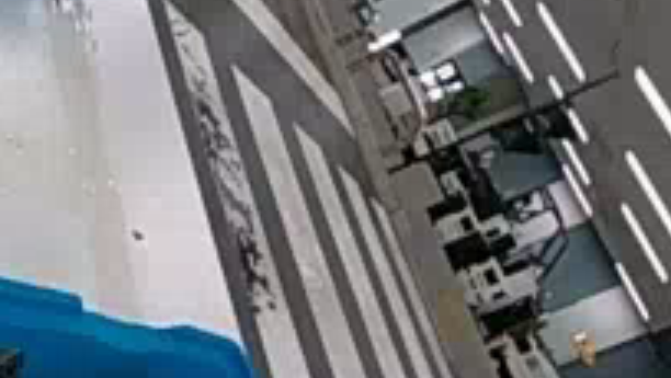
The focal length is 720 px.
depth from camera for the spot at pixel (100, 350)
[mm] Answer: It's roughly 332 millimeters from the lens.
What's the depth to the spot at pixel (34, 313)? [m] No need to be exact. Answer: That's 0.28 meters.
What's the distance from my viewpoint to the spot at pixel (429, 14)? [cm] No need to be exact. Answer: It's roughly 936 centimeters from the lens.
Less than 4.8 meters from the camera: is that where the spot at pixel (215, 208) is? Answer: yes
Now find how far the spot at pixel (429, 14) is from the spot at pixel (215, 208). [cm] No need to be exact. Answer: Around 714 centimeters, point to point.
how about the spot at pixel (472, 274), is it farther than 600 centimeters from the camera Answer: yes
